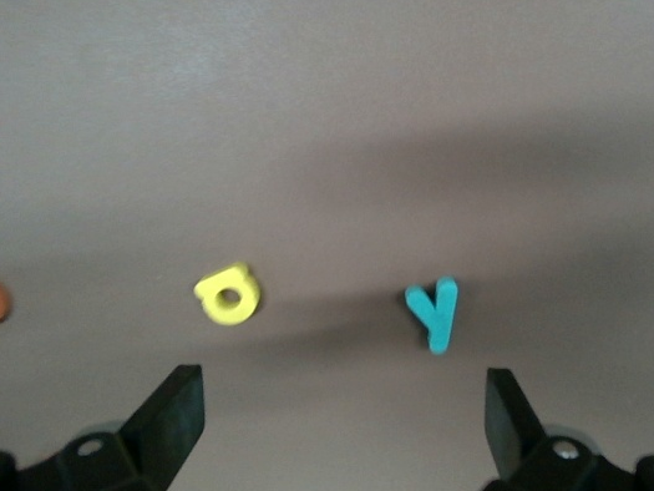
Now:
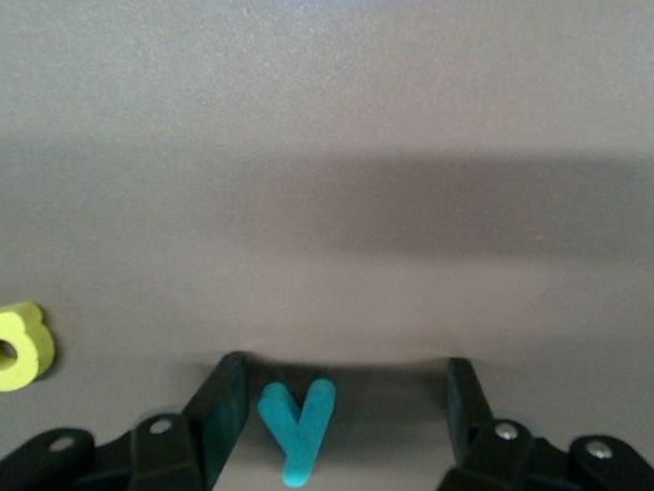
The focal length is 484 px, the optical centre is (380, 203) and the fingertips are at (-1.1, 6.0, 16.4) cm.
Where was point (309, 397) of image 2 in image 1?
[439, 290]
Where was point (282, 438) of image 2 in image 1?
[426, 320]
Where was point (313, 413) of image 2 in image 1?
[444, 299]
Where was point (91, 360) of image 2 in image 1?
[286, 295]
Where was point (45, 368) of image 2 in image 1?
[257, 304]
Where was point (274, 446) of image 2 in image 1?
[422, 328]
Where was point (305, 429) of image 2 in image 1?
[441, 312]
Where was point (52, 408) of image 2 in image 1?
[268, 332]
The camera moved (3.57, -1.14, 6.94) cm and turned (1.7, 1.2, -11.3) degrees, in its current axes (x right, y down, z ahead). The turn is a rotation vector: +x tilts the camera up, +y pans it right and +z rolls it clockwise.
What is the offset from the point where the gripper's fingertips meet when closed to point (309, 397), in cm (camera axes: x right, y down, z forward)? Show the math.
Same point in image 1: (439, 290)
Lens distortion: small
Corrected for the turn = (439, 290) rotated by (-1.7, -1.2, 11.3) degrees = (409, 314)
Shift in x = 409 - 309 = 100 px
Pixels from centre = 409 - 380 = 29 px
Depth = (focal length * move right - pixels from centre * move ahead) / shift = (484 * 3.57 - 29 * 6.94) / 100 = (1727.88 - 201.26) / 100 = 1526.62 / 100 = 15.3 cm
Right of the camera = (x - centre x) * depth / focal length = (309 - 380) * 15.3 / 484 = -2.2 cm
Down from the camera = (y - centre y) * depth / focal length = (397 - 203) * 15.3 / 484 = 6.1 cm
From the fingertips = (right, down, depth) - fingertips = (-2.2, 6.1, 15.3) - (-1.1, 6.0, 16.4) = (-1.1, 0.1, -1.1) cm
Between the fingers? yes
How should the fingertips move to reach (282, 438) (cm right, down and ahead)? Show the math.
Same point in image 1: (426, 320)
Lens distortion: small
Corrected for the turn = (426, 320) rotated by (-1.7, -1.2, 11.3) degrees = (391, 341)
Shift in x = 391 - 282 = 109 px
Pixels from centre = 391 - 380 = 11 px
Depth = (focal length * move right - pixels from centre * move ahead) / shift = (484 * 3.57 - 11 * 6.94) / 109 = (1727.88 - 76.34) / 109 = 1651.54 / 109 = 15.2 cm
Right of the camera = (x - centre x) * depth / focal length = (282 - 380) * 15.2 / 484 = -3.1 cm
Down from the camera = (y - centre y) * depth / focal length = (438 - 203) * 15.2 / 484 = 7.4 cm
From the fingertips = (right, down, depth) - fingertips = (-3.1, 7.4, 15.2) - (-1.1, 6.0, 16.4) = (-2.0, 1.4, -1.2) cm
Between the fingers? maybe
